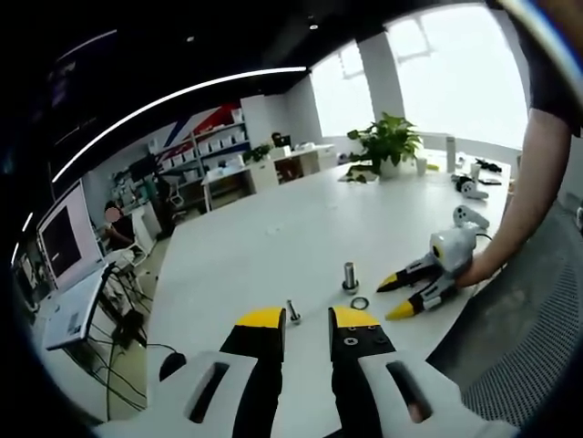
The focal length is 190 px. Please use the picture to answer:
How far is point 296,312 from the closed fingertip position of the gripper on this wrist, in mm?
218

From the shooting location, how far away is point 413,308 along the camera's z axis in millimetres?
261

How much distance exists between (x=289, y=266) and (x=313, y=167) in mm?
3184

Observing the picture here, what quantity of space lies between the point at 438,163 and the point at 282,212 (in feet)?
3.749

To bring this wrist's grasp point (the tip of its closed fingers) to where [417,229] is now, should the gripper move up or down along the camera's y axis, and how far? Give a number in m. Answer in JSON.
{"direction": "up", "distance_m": 0.031}

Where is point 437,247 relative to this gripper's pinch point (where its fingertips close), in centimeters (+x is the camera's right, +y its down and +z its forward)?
(21.6, -1.1, 12.7)

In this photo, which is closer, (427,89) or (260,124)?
(427,89)

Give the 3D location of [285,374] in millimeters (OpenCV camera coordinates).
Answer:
(-28, 233, 229)

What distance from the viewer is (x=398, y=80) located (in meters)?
1.856

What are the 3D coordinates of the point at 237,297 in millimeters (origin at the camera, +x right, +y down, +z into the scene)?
(-154, 174, 405)

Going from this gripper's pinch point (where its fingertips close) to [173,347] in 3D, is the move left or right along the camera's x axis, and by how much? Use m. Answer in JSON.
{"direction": "left", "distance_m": 0.277}

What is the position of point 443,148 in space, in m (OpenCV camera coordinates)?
(1.771, -0.942, 1.840)

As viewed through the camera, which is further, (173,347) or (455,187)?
(455,187)

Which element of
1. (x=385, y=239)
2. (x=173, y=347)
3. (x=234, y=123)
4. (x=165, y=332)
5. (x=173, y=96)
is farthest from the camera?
(x=234, y=123)

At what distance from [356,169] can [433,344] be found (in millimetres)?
888

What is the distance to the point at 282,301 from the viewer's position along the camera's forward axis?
0.376 metres

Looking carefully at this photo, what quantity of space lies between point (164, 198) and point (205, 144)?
1763 mm

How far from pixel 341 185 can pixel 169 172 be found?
465.2cm

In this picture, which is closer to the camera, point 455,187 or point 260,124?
point 455,187

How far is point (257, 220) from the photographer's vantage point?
0.795 metres

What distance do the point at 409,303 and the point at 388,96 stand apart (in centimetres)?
288.1

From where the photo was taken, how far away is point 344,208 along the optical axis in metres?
0.721

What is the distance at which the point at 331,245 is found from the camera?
1.709 feet

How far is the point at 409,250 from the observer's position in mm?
423

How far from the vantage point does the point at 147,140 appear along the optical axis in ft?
11.353

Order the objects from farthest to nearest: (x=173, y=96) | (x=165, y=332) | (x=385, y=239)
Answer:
(x=173, y=96), (x=385, y=239), (x=165, y=332)

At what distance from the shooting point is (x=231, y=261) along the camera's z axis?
1.796 ft
